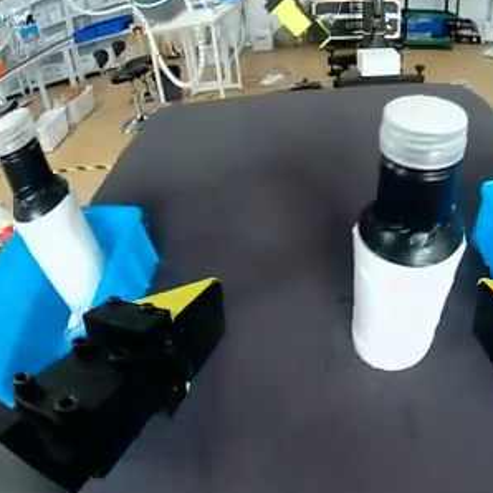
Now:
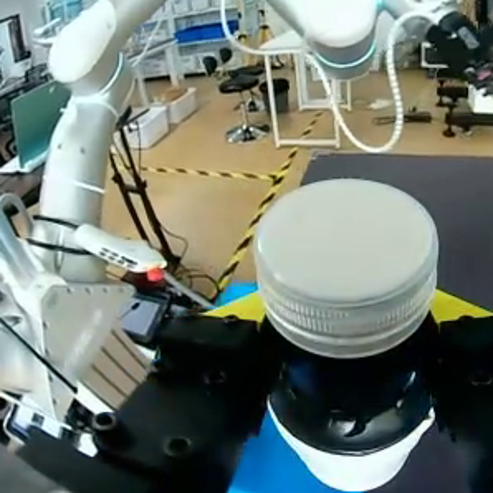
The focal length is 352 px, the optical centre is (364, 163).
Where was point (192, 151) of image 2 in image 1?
[91, 148]
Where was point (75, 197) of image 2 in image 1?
out of view
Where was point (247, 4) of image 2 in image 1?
out of view
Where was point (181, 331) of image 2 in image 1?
on the gripper
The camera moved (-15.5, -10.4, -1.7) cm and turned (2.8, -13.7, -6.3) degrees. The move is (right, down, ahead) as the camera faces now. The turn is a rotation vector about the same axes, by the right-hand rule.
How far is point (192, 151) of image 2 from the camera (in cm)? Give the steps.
Match in image 1: (91, 148)
Lens distortion: too large to triangulate
Depth ≈ 240.0 cm
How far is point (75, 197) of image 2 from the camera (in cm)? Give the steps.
Match in image 1: out of view, so can't triangulate
Depth ≈ 40.2 cm
